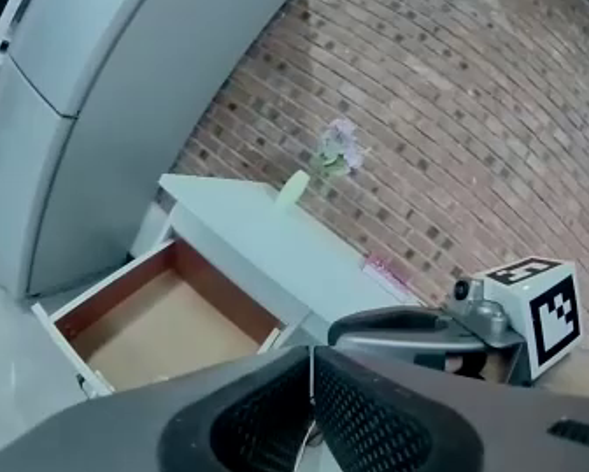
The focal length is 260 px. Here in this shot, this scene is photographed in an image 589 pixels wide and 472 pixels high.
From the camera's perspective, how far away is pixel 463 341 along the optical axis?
0.159 m

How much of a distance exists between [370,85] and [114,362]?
113.3cm

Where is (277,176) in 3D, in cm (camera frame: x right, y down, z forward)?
(-6.8, -23.8, 103.2)

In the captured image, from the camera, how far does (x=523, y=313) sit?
14.0cm

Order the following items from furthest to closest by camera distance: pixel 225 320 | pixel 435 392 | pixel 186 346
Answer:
pixel 225 320 > pixel 186 346 > pixel 435 392

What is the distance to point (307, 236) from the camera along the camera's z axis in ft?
2.466

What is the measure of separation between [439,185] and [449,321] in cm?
86.6

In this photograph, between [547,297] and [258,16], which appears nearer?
[547,297]

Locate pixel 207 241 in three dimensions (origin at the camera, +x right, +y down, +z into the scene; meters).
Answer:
(-0.170, 0.011, 0.505)

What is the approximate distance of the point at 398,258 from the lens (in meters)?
0.990

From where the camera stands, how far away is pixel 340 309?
1.556 feet

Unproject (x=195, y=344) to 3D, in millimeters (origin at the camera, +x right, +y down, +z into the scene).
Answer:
(-215, 237, 539)

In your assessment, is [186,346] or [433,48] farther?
[433,48]

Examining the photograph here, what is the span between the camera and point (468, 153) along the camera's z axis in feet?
2.815

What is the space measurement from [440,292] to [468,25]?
3.650 ft

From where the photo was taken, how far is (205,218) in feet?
1.432

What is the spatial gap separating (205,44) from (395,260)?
40.55 inches

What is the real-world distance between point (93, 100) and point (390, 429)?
32.17 inches

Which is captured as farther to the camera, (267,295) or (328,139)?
(328,139)

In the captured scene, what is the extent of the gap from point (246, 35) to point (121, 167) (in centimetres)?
65.4

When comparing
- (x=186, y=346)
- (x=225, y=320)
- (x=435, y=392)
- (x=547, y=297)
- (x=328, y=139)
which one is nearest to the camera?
(x=435, y=392)

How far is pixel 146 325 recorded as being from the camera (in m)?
0.509

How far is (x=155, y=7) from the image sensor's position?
1.565ft
